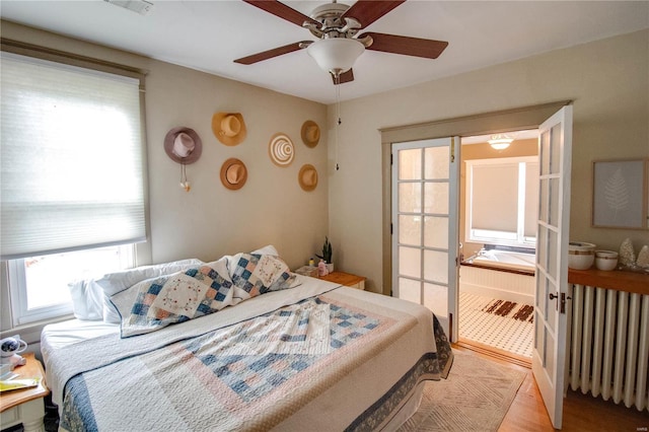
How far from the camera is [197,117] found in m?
2.63

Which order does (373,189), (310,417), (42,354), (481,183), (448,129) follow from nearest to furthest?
1. (310,417)
2. (42,354)
3. (448,129)
4. (373,189)
5. (481,183)

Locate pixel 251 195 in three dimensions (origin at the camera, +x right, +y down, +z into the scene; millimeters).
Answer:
(-708, -203, 3084)

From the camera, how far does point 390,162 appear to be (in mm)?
3289

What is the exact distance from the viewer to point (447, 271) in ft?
9.84

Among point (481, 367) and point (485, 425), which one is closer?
point (485, 425)

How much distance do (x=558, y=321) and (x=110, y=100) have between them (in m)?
3.20

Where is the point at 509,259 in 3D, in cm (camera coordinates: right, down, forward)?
(268, 63, 458)

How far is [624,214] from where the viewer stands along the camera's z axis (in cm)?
210

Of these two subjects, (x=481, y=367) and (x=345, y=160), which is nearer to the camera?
(x=481, y=367)

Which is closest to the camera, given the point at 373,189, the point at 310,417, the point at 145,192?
the point at 310,417

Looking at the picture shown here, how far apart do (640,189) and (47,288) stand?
3.88m

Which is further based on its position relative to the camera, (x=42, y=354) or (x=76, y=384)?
(x=42, y=354)

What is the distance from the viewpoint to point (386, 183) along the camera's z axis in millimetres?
3311

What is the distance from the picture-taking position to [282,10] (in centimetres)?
131

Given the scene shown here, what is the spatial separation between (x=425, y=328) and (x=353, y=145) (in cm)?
219

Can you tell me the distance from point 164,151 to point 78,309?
1.22 meters

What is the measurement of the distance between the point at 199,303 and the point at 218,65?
1.84 meters

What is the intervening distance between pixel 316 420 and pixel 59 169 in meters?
2.09

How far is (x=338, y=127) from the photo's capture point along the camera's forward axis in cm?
371

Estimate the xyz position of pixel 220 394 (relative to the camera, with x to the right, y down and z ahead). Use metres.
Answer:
(-0.41, 0.71, 1.25)

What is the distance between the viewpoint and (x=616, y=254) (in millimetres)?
2084

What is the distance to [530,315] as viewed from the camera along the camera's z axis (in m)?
3.65
